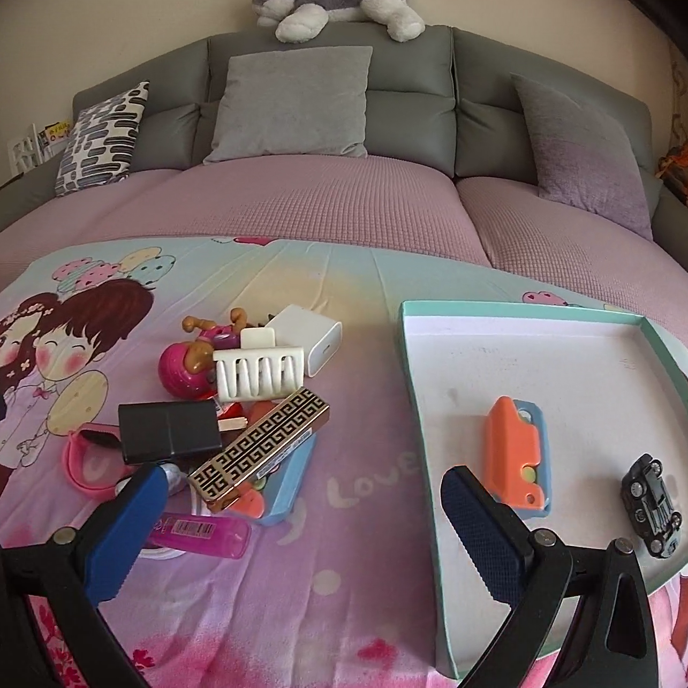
- the gold-patterned box at pixel (270,440) width: 23 mm
- range to the gold-patterned box at pixel (270,440): 159 mm
